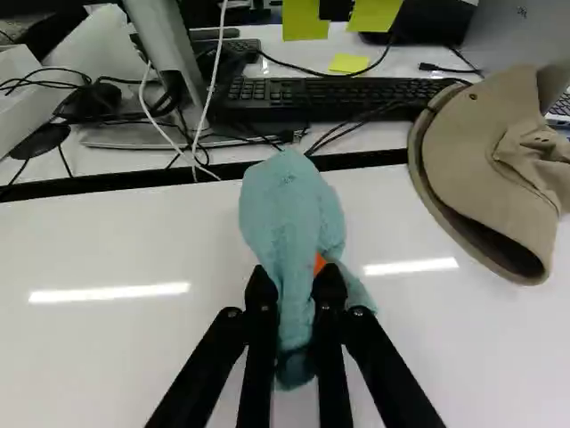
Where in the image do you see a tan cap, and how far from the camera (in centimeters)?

<485, 169>, 25 centimetres

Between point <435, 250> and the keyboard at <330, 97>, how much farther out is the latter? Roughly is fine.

10 centimetres

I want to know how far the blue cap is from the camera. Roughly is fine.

Not in this picture

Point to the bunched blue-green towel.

<290, 209>

